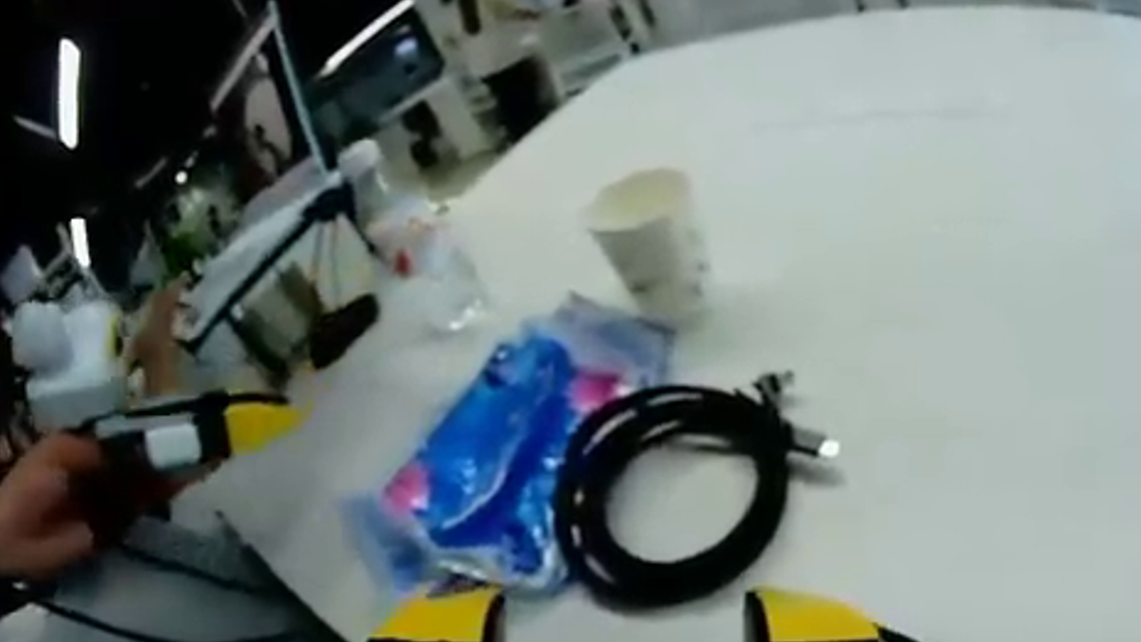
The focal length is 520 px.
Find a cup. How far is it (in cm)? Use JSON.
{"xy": [640, 217], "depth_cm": 27.9}
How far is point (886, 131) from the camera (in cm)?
39.1
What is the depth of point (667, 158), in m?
0.519
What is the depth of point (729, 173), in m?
0.440
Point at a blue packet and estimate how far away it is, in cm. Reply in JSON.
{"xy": [465, 510], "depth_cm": 22.5}
